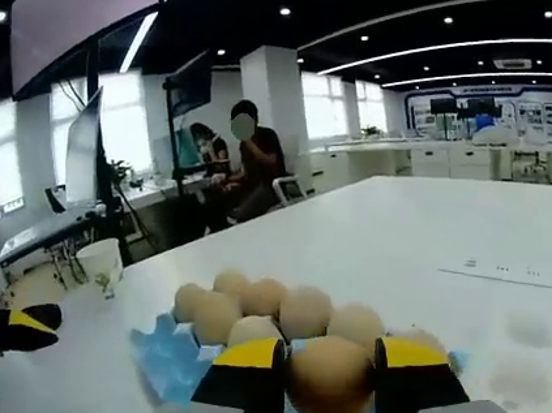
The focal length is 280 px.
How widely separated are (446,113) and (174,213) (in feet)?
17.258

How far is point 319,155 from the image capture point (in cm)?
334.3

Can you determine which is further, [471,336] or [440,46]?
[440,46]

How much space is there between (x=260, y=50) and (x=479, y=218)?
4.434 metres

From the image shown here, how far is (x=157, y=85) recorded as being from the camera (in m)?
4.234

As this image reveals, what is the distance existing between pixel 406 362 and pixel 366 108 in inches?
249.31

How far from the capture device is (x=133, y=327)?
0.277m

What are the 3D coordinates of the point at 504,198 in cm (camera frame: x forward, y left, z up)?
(48.2, -52.8, 2.2)

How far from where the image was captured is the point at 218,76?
15.949ft

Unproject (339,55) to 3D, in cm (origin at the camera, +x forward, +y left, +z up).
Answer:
(499.7, -119.3, 316.3)

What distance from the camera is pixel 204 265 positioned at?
0.440 m

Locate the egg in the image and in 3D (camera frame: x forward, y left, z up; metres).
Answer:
[330, 379], at (0.080, -0.016, -0.060)

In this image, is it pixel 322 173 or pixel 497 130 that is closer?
pixel 497 130

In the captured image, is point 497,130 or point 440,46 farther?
point 440,46

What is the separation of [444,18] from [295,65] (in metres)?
2.619

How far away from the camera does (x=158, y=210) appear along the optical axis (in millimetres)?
2084

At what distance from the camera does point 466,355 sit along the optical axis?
0.121 meters

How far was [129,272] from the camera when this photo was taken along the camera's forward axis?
0.451 metres
